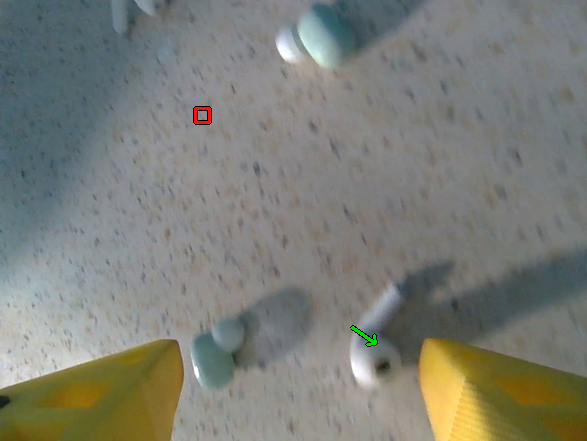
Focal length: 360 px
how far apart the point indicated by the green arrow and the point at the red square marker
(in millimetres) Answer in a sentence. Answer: The distance of the point indicated by the green arrow from the point at the red square marker is about 110 millimeters.
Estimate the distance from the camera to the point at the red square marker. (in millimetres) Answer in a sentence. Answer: The distance from the camera to the point at the red square marker is 148 millimeters.
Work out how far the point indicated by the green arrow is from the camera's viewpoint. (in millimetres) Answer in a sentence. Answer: The camera sees the point indicated by the green arrow at a depth of 114 millimeters.
